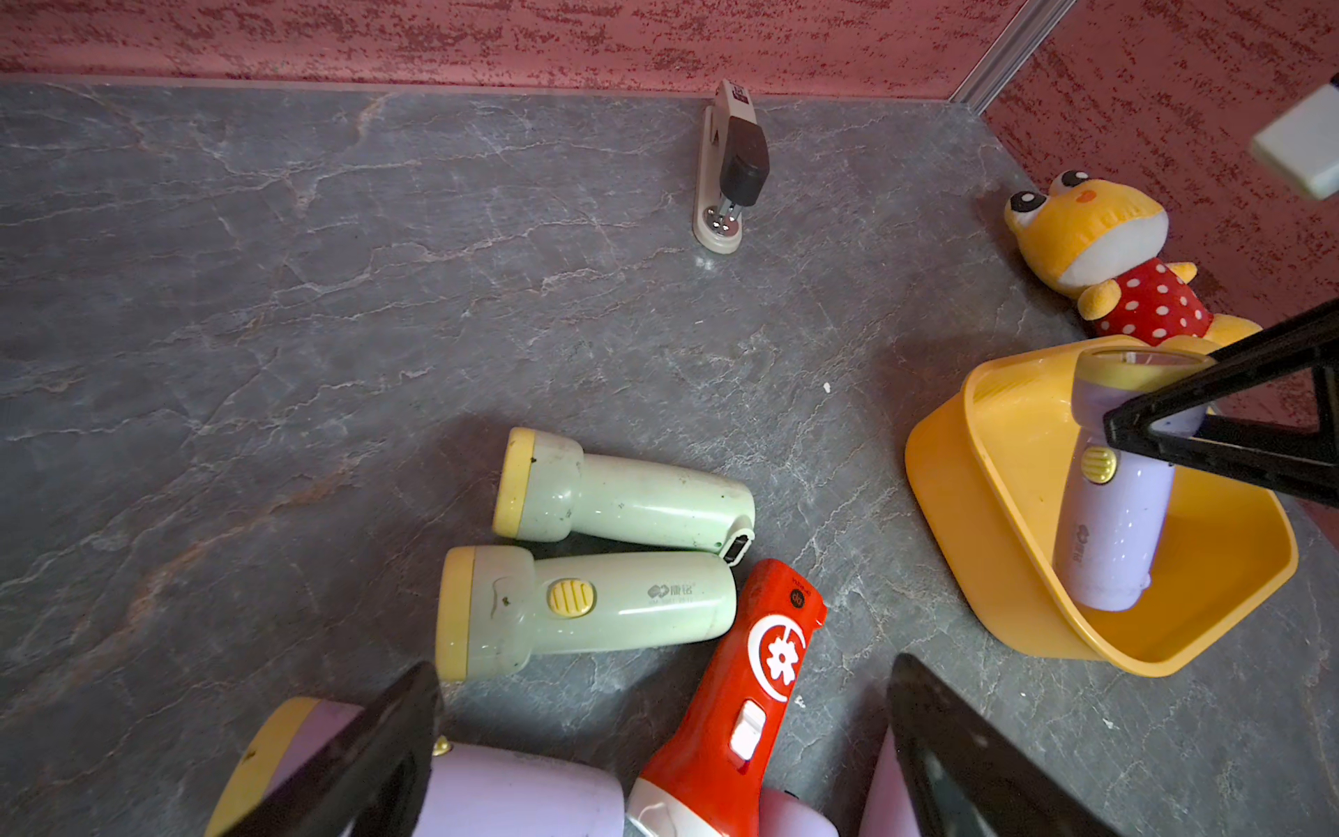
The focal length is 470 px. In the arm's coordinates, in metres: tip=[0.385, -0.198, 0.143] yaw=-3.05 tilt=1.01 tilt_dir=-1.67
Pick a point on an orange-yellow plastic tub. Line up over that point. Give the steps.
Orange-yellow plastic tub: at (1197, 597)
Going straight down, the gripper lands at: (576, 690)
Error right in the picture ≈ 0.344 m
Error up in the picture ≈ 0.044 m
Picture right, in the arm's axes = (cos(yaw), sin(yaw)) = (cos(-3.05), sin(-3.05)) = (-0.996, -0.091)
Picture up, in the arm's axes = (-sin(yaw), cos(yaw)) = (0.091, -0.996)
Move = error right × picture right + error up × picture up = 0.344 × (-0.996, -0.091) + 0.044 × (0.091, -0.996) = (-0.339, -0.075) m
Target = tip + move = (0.385, -0.198) + (-0.339, -0.075) = (0.046, -0.273) m
Length of the move = √((-0.339)² + (-0.075)²) = 0.347 m
Lined up before moving (within 0.02 m)? 0.347 ≥ 0.02, so no
